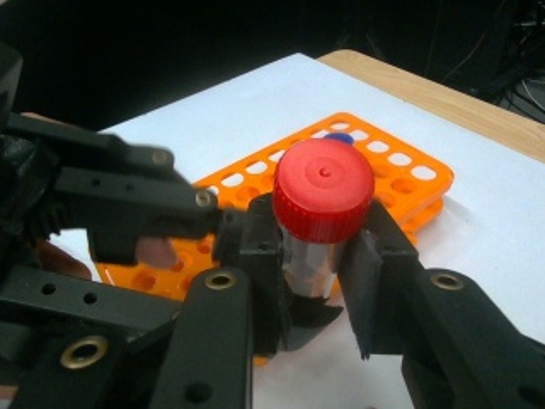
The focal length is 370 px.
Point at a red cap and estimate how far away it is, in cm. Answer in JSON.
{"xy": [324, 174], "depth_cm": 6.6}
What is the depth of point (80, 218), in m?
0.120
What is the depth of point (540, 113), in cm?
148.0
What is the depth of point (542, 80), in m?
1.647
